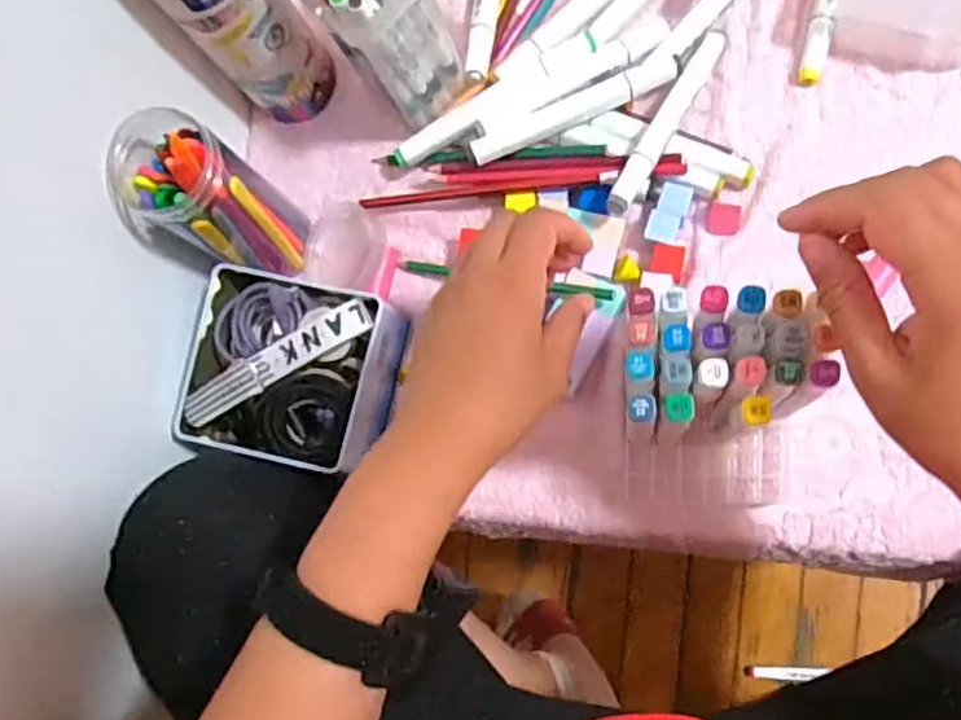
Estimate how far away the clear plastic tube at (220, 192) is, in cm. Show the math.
Edge pixels: (125, 120), (295, 276)
Physical span ≈ 14.7 cm
Apparent span = √((295 − 125)² + (276 − 120)²) = 231 px
Focal length ≈ 740 px
Depth = focal length × physical span / apparent span = 740 × 14.7 / 231 = 47.1 cm
